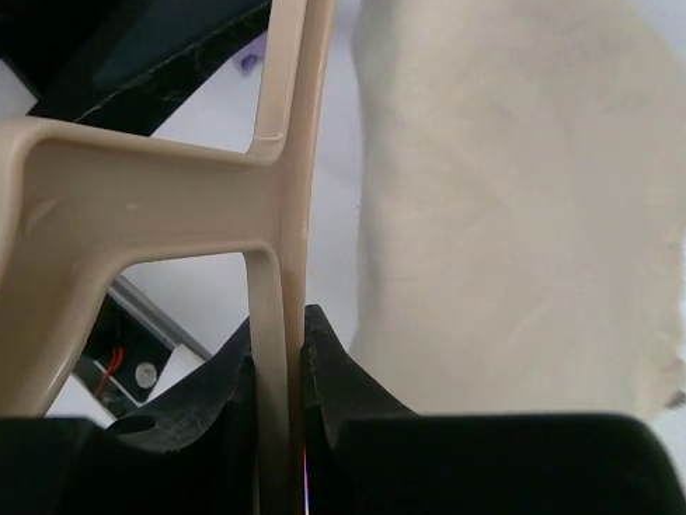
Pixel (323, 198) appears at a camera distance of 55.8 cm.
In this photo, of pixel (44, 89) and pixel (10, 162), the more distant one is pixel (44, 89).
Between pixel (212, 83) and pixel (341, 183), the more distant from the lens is pixel (212, 83).
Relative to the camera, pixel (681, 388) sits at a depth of 42.2 cm.
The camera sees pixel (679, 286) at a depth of 42.6 cm.
